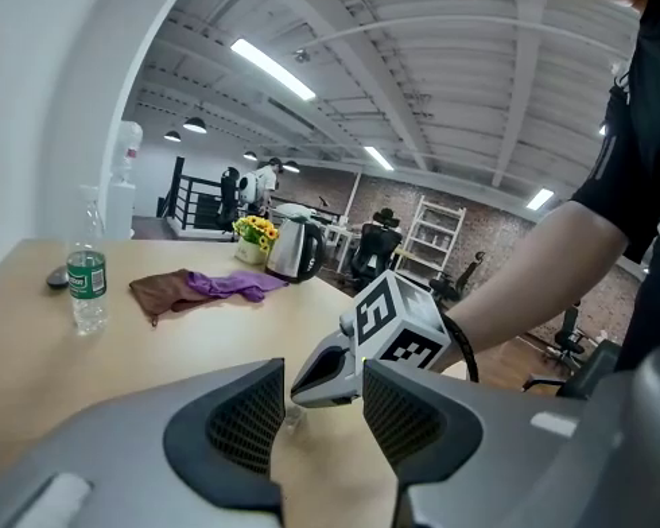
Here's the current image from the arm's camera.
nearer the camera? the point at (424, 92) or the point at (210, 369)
The point at (210, 369)
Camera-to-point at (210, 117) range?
14.1 feet
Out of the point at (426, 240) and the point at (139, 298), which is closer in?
The point at (139, 298)
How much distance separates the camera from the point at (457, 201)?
14.0 feet
